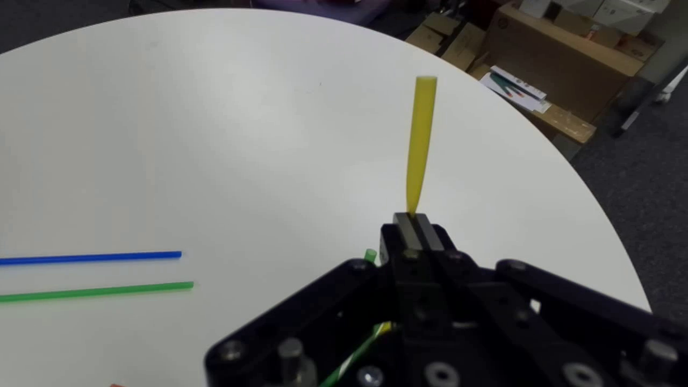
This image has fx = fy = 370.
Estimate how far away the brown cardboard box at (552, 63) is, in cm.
153.4
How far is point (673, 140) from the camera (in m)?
1.830
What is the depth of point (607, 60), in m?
1.471
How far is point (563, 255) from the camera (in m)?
0.538
